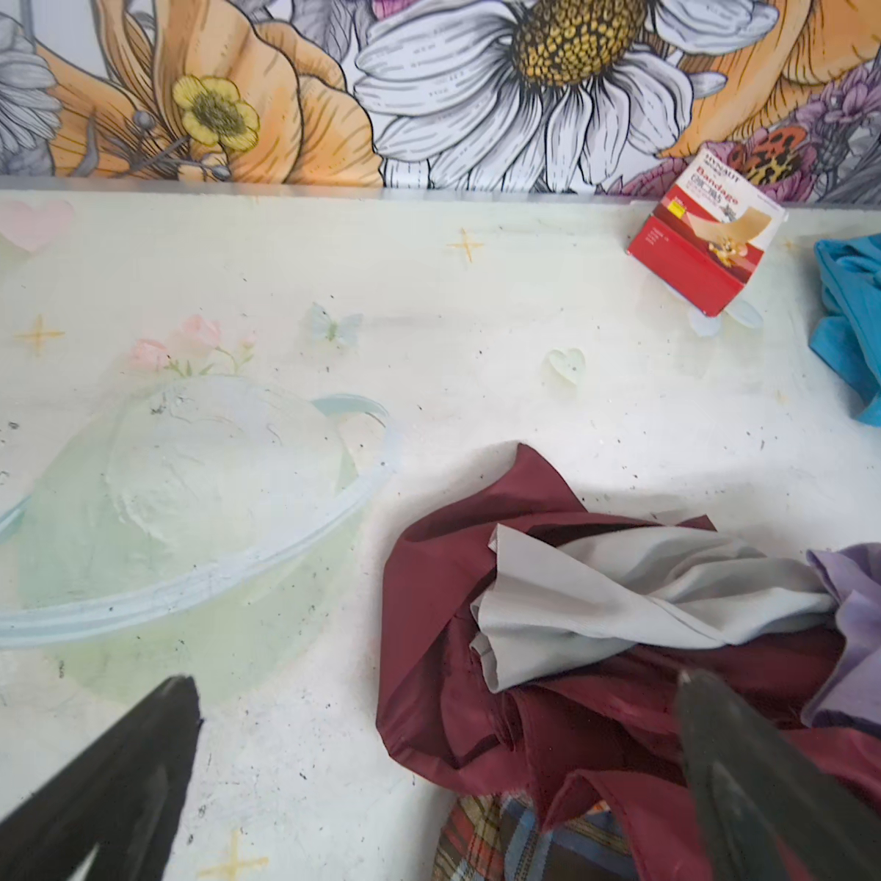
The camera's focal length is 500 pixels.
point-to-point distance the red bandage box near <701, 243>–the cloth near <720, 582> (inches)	12
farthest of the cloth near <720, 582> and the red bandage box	red bandage box
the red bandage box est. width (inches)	4
